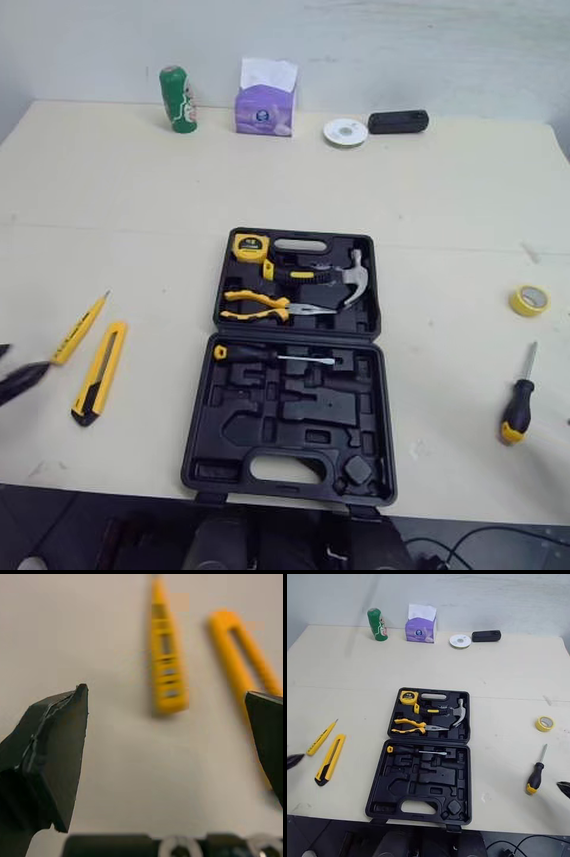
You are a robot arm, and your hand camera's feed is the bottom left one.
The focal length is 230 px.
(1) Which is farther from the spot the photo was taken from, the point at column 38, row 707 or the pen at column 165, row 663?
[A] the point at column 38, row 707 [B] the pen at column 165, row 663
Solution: B
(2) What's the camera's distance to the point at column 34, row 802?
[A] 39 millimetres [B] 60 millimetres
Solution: B
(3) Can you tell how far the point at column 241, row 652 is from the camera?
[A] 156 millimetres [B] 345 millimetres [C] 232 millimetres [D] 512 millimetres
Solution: A
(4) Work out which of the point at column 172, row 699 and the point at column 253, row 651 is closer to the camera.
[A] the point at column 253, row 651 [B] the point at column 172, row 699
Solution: B
